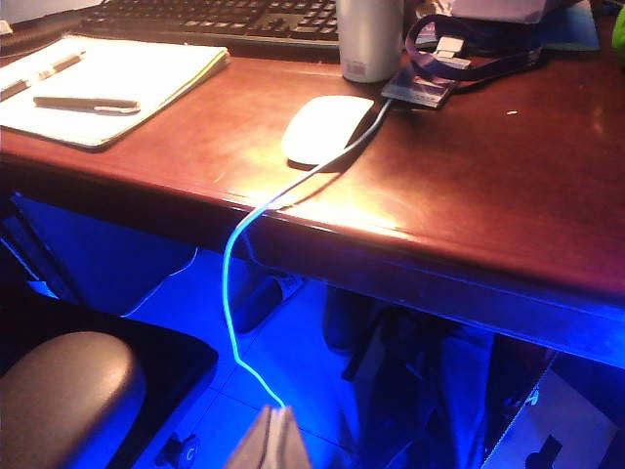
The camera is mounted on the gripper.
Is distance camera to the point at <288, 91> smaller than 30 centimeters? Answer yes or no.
No
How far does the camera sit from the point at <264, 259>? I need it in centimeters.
Around 36.6 centimeters
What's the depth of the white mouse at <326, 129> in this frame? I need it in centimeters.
Around 38.4 centimeters
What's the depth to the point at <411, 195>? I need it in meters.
Around 0.323 meters
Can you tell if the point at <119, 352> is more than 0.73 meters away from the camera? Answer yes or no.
No
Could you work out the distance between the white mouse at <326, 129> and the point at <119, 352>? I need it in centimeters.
Around 24.1 centimeters
